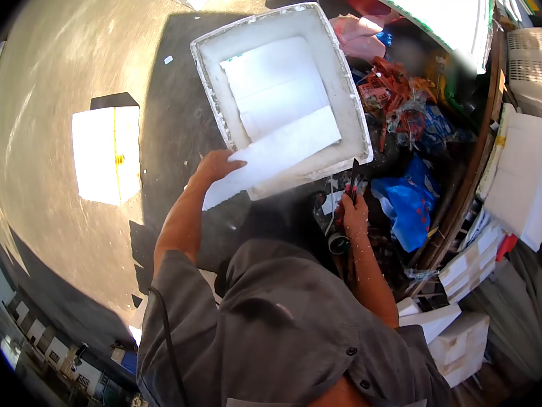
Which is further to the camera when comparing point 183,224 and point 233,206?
point 233,206

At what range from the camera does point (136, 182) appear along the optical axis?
3.902ft

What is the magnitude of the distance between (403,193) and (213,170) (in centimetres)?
70.2

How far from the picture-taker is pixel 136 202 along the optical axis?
1.35 meters

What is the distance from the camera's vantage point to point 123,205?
1.35 m

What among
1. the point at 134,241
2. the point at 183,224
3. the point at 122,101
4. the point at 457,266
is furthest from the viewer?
the point at 134,241

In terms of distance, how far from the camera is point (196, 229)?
423mm

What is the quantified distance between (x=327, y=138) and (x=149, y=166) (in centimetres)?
116.7

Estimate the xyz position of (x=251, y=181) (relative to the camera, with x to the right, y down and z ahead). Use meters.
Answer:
(-0.060, -0.068, 0.637)

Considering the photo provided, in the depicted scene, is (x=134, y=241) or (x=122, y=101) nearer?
(x=122, y=101)

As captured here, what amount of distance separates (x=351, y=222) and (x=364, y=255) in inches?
3.53

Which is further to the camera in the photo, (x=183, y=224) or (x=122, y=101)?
(x=122, y=101)

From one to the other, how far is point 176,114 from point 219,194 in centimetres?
80.8

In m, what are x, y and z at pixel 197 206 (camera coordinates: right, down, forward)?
(-0.163, 0.006, 0.438)

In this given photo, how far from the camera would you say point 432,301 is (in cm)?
113.4

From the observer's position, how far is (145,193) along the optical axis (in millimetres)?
1308

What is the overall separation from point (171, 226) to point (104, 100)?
4.773 feet

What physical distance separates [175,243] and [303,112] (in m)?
0.67

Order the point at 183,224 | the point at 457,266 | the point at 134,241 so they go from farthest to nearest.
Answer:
the point at 134,241 → the point at 457,266 → the point at 183,224

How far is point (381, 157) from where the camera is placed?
0.90m

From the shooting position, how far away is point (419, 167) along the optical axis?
0.76 m

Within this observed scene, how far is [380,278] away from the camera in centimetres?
42.1

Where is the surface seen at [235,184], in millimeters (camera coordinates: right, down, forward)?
(-106, -55, 619)
